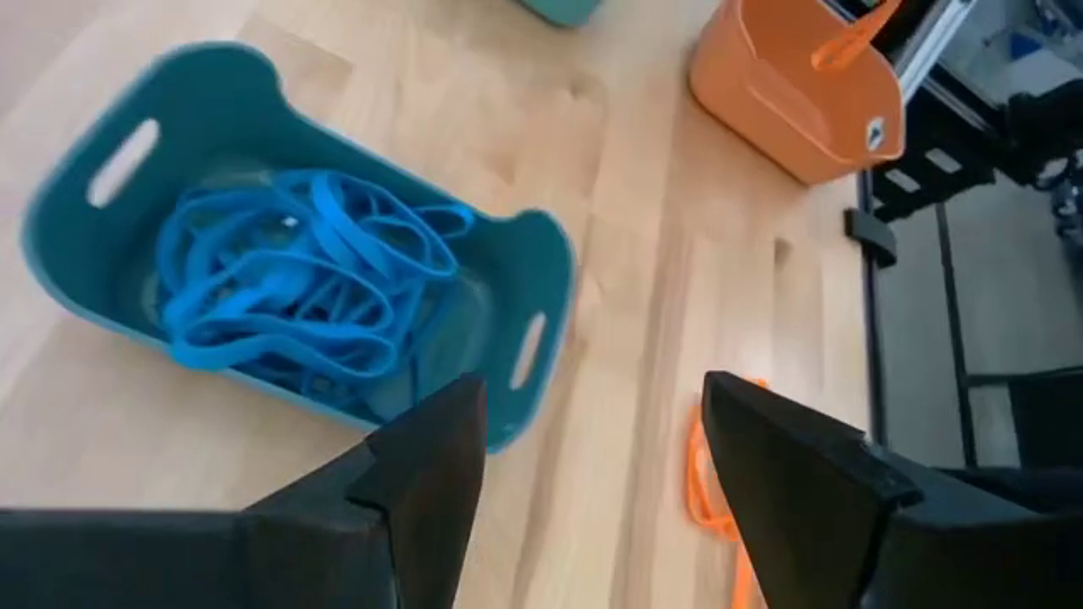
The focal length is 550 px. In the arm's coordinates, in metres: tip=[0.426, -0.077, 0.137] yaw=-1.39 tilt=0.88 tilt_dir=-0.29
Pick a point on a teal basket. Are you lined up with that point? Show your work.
Teal basket: pixel (205, 95)
Spot straight below the gripper: (409, 478)
Gap right in the picture ≈ -0.096 m
Gap up in the picture ≈ 0.116 m
Picture right, in the arm's axes = (cos(yaw), sin(yaw)) = (cos(-1.39), sin(-1.39)) = (0.180, -0.984)
Picture up, in the arm's axes = (-sin(yaw), cos(yaw)) = (0.984, 0.180)
Move = gap right · picture right + gap up · picture up = -0.096 · (0.180, -0.984) + 0.116 · (0.984, 0.180) = (0.097, 0.115) m
Goal = tip + move = (0.426, -0.077) + (0.097, 0.115) = (0.523, 0.038) m
Distance to move = √(0.097² + 0.115²) = 0.150 m
Lined up (within 0.02 m)? 0.150 ≥ 0.02, so no
